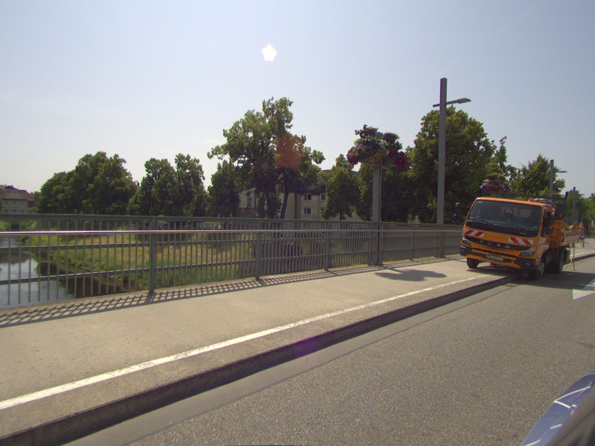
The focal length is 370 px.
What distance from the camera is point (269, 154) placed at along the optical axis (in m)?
54.6

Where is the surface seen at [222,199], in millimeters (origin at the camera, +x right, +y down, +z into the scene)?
(-13634, -4230, 66267)

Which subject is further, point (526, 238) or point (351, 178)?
point (351, 178)

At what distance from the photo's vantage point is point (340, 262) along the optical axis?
1033 cm

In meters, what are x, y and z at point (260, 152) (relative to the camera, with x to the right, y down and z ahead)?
(-5.47, -9.95, 54.05)

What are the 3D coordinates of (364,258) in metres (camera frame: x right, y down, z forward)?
(2.00, 1.02, 11.22)

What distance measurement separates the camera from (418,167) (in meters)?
44.7

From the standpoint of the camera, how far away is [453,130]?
42297mm

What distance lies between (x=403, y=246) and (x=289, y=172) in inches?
1466

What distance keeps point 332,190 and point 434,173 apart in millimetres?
16202

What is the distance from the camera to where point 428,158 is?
44781mm

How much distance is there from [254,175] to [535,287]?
43715mm

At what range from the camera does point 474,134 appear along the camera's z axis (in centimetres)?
4100

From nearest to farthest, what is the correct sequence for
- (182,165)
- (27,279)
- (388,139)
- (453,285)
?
(27,279)
(453,285)
(388,139)
(182,165)

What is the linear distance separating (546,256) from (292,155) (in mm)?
40659

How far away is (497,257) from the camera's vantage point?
11.0 meters

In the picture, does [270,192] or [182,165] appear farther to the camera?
[182,165]

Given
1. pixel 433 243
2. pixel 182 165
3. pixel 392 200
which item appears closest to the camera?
pixel 433 243

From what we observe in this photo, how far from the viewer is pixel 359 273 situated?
9336 mm

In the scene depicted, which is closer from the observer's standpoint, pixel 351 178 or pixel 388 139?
pixel 388 139

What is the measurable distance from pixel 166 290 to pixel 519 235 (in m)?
34.0

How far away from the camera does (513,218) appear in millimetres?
11168

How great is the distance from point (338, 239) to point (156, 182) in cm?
6881
